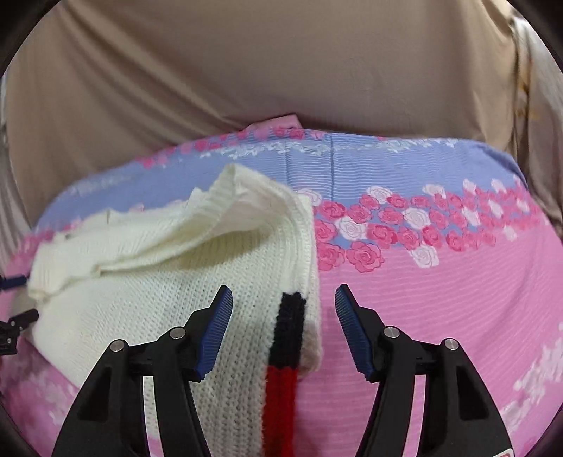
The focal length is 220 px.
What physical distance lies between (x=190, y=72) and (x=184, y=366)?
0.502 m

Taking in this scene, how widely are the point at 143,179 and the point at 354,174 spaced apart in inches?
15.58

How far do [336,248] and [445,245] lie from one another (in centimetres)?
13.3

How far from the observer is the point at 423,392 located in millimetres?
102

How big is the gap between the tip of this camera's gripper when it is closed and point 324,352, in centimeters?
5.8

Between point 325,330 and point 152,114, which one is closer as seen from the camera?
point 325,330

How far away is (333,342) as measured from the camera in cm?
14.6

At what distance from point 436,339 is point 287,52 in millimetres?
472

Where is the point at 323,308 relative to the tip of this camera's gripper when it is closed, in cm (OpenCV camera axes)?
(3.1, 2.2, 3.9)

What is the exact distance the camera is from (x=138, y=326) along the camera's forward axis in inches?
5.16

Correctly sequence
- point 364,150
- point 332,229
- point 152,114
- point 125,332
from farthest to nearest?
point 152,114 → point 364,150 → point 332,229 → point 125,332

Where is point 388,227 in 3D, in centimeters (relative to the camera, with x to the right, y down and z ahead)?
(11.9, -1.0, 22.5)

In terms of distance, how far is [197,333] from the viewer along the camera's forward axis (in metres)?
0.075

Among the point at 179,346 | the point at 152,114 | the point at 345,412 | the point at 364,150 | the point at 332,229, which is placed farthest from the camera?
the point at 152,114

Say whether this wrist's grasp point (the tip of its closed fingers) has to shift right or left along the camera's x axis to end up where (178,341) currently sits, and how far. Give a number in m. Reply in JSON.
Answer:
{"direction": "left", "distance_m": 0.041}

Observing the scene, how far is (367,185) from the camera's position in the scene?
0.933ft

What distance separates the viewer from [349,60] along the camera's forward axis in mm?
297

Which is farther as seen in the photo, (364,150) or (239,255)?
(364,150)

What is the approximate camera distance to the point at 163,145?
19.24 inches

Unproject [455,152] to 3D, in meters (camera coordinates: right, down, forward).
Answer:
(0.340, -0.166, 0.305)

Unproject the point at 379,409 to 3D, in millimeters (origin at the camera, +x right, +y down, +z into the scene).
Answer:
(26, 47, 41)

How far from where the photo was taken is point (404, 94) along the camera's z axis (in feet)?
1.082

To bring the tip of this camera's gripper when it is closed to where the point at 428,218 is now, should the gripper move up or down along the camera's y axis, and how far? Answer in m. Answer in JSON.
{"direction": "up", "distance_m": 0.059}

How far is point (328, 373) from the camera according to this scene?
130mm

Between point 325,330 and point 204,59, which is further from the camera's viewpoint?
point 204,59

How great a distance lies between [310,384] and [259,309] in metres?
0.067

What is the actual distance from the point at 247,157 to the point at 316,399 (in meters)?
0.359
